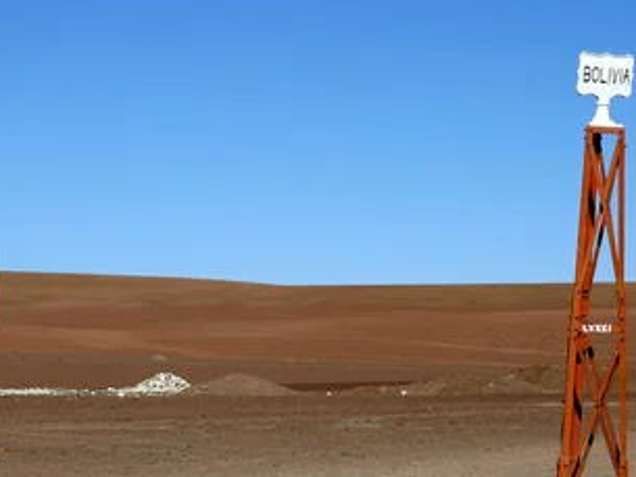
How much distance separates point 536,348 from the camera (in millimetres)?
73223

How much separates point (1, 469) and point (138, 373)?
105 ft

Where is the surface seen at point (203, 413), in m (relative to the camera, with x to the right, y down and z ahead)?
(-2.15, 3.28, 34.23)

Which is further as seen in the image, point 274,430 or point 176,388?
point 176,388

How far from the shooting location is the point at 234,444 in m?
26.7

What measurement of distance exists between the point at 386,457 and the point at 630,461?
3216mm

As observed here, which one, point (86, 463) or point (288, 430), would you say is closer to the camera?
point (86, 463)

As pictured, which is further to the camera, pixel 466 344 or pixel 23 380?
pixel 466 344

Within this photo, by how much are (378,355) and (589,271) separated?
56.7 m

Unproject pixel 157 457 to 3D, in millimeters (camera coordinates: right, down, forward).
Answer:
(-2147, 2932, 24411)

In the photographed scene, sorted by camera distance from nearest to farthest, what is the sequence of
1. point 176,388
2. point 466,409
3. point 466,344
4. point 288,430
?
point 288,430 < point 466,409 < point 176,388 < point 466,344

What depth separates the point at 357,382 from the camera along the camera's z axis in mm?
51775

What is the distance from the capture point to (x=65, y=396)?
3987 centimetres

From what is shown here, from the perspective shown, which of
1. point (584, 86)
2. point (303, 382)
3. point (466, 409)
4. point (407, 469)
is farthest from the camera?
point (303, 382)

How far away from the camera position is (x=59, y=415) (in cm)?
3334

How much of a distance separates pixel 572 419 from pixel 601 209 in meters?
1.61

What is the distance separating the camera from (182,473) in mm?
22030

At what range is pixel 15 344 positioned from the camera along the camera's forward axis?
7326cm

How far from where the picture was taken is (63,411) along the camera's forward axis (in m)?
34.5

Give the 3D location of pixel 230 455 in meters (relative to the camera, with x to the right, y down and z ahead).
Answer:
(-1.19, 2.96, 24.90)

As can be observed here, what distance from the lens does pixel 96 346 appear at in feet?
243

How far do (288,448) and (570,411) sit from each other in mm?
12359

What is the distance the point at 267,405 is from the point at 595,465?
1411 centimetres
